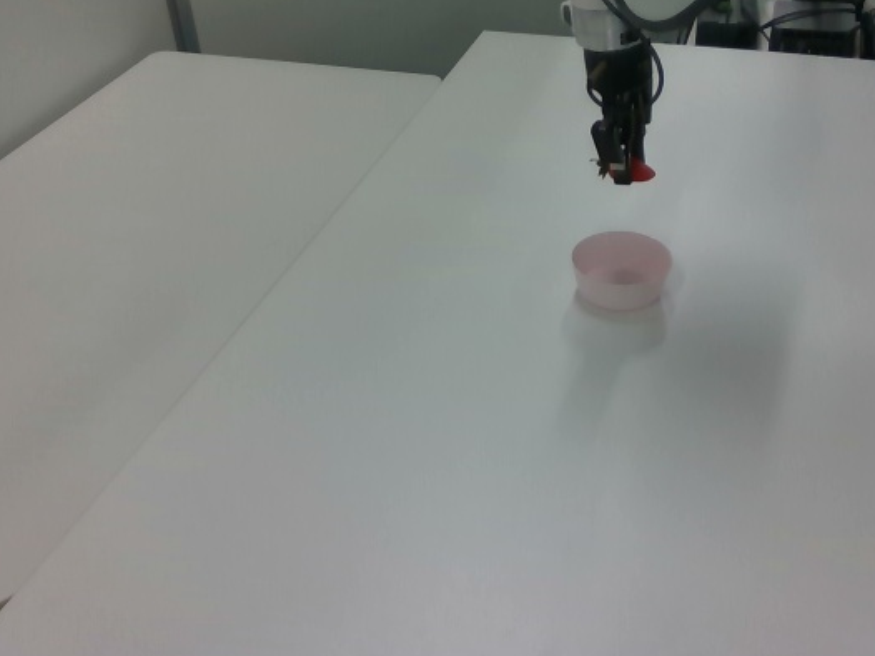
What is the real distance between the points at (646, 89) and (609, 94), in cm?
9.5
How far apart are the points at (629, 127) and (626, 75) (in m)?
0.069
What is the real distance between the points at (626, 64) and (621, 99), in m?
0.046
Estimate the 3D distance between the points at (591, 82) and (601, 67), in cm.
2.9
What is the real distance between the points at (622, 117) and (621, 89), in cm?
3.9
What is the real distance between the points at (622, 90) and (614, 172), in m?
0.110
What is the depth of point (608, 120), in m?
1.154
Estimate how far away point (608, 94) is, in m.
1.151
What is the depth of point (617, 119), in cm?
116.5
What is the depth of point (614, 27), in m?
1.093
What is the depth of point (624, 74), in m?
1.131
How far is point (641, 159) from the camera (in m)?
1.254
